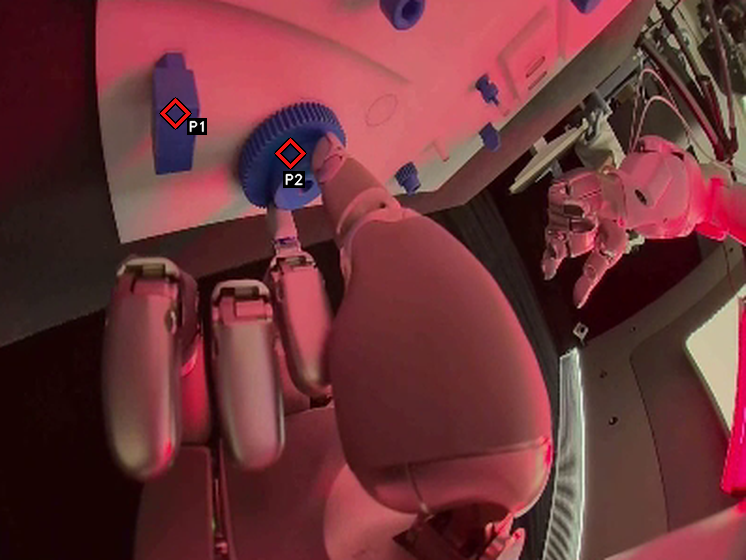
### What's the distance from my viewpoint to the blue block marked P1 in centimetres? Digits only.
5.4

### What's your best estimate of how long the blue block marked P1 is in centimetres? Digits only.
3.1

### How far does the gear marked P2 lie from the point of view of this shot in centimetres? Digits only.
11.3

